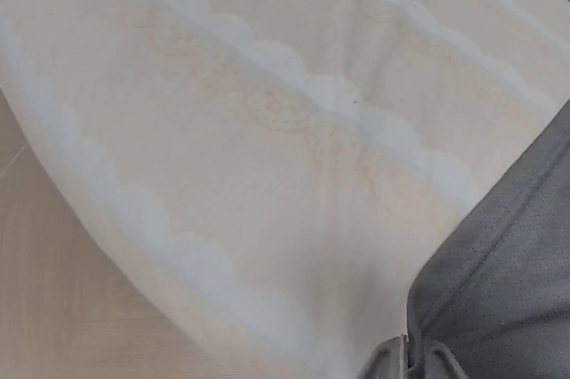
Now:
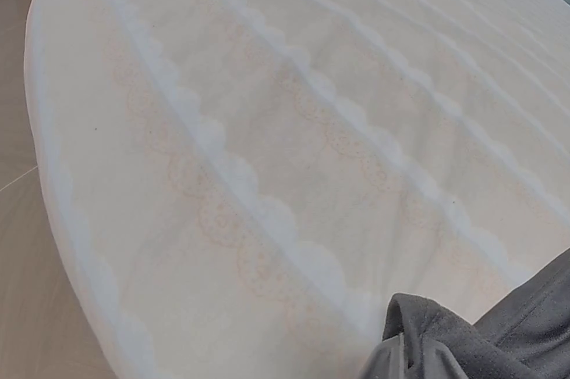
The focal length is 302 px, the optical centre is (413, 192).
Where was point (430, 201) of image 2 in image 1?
[389, 3]
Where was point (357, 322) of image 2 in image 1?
[322, 101]
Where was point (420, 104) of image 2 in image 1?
out of view
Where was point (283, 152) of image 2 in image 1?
out of view
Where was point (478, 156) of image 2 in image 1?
out of view
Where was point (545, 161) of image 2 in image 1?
out of view
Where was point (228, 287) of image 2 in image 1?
[184, 89]
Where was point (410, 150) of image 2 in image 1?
out of view
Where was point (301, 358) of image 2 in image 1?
[264, 140]
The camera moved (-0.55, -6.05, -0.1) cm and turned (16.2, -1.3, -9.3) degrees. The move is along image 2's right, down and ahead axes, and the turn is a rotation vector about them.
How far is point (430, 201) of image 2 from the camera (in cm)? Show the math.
Match in image 1: (389, 3)
Lens distortion: too large to triangulate
Depth ≈ 16.4 cm
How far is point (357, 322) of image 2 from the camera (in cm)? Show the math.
Match in image 1: (322, 101)
Lens distortion: too large to triangulate
Depth ≈ 11.5 cm
